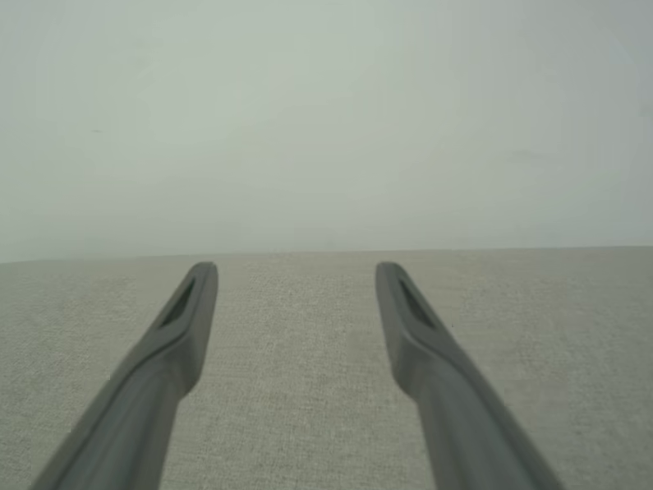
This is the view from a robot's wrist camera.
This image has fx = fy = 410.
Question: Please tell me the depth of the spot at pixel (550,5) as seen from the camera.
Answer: 49.9 cm.

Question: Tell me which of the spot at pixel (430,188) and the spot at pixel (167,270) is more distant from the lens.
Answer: The spot at pixel (430,188).

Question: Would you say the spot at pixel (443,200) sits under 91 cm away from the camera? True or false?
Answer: True.

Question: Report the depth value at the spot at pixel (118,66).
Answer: 59.8 cm.

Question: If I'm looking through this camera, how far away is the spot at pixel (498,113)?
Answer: 55.6 cm.

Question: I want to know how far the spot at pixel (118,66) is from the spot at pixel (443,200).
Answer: 54.1 cm.

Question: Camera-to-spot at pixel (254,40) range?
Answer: 55.9 cm.

